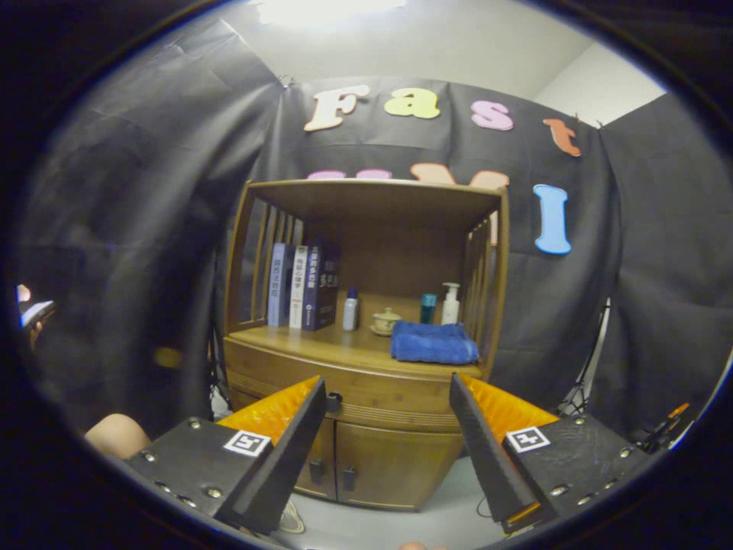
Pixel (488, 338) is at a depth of forty centimetres.
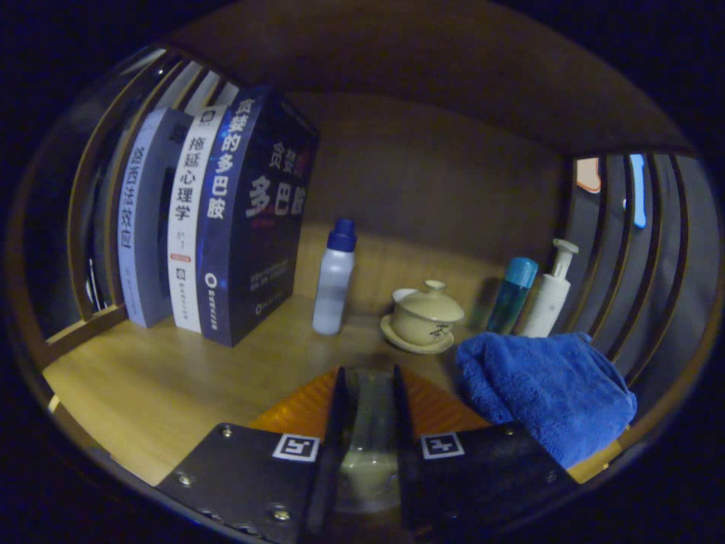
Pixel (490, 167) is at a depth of thirty centimetres.
